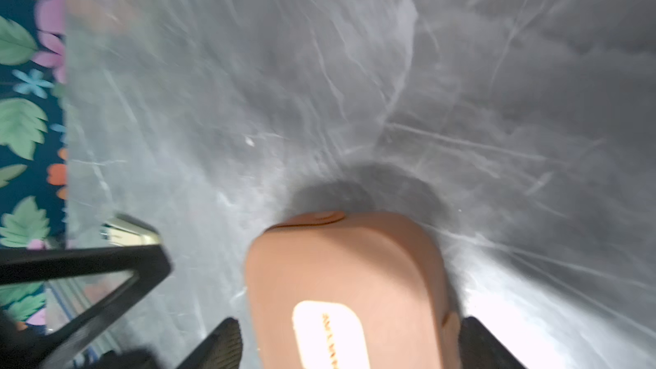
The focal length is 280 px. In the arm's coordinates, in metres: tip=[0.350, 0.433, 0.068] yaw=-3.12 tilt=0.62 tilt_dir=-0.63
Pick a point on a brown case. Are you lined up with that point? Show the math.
Brown case: at (353, 320)
Where the gripper would land if lowered straight down: (365, 303)
Gap right in the picture ≈ -0.006 m
Gap up in the picture ≈ -0.009 m
Picture right, in the arm's axes = (cos(yaw), sin(yaw)) = (cos(-3.12), sin(-3.12)) = (-1.000, -0.022)
Picture up, in the arm's axes = (-sin(yaw), cos(yaw)) = (0.022, -1.000)
Move = gap right * picture right + gap up * picture up = -0.006 * (-1.000, -0.022) + (-0.009) * (0.022, -1.000) = (0.006, 0.009) m
Goal = tip + move = (0.350, 0.433) + (0.006, 0.009) = (0.356, 0.442) m
Length of the move = sqrt(0.006^2 + 0.009^2) = 0.011 m
Lined up (within 0.02 m)? 0.011 < 0.02, so yes
